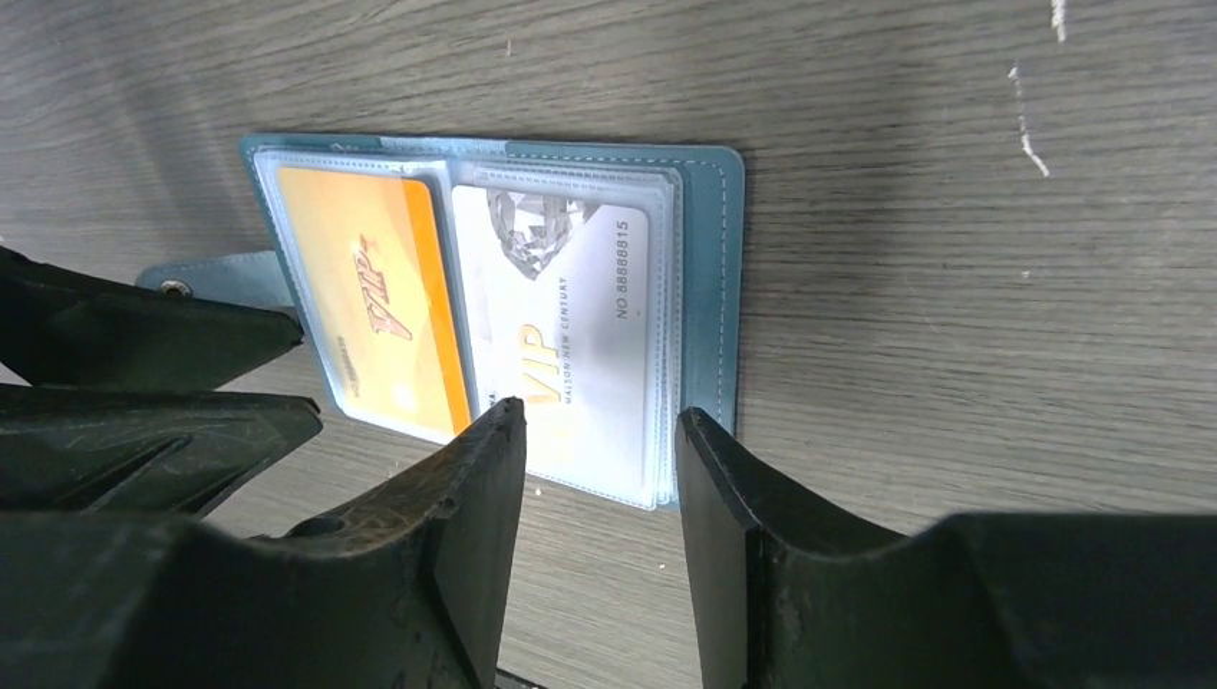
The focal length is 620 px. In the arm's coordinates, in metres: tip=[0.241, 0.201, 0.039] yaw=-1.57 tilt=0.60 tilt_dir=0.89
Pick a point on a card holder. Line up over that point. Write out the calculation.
Card holder: at (571, 323)
Going straight down, the gripper lands at: (636, 377)
Offset right in the image ≈ -0.019 m
Offset up in the image ≈ 0.012 m
Image right, in the arm's axes = (cos(yaw), sin(yaw)) = (cos(-1.57), sin(-1.57)) = (0.001, -1.000)
Image up, in the arm's axes = (-sin(yaw), cos(yaw)) = (1.000, 0.001)
Move = offset right × image right + offset up × image up = -0.019 × (0.001, -1.000) + 0.012 × (1.000, 0.001) = (0.012, 0.019) m
New position = tip + move = (0.241, 0.201) + (0.012, 0.019) = (0.253, 0.220) m
Distance to move = √(0.012² + 0.019²) = 0.022 m
Lined up to begin with (within 0.02 m)? 0.022 ≥ 0.02, so no
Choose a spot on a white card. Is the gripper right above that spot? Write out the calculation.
White card: at (551, 250)
Going straight down, the gripper lands at: (636, 377)
Offset right in the image ≈ -0.024 m
Offset up in the image ≈ 0.032 m
Image right, in the arm's axes = (cos(yaw), sin(yaw)) = (cos(-1.57), sin(-1.57)) = (0.001, -1.000)
Image up, in the arm's axes = (-sin(yaw), cos(yaw)) = (1.000, 0.001)
Move = offset right × image right + offset up × image up = -0.024 × (0.001, -1.000) + 0.032 × (1.000, 0.001) = (0.032, 0.024) m
New position = tip + move = (0.241, 0.201) + (0.032, 0.024) = (0.273, 0.225) m
Distance to move = √(0.032² + 0.024²) = 0.040 m
Lined up (within 0.02 m)? 0.040 ≥ 0.02, so no
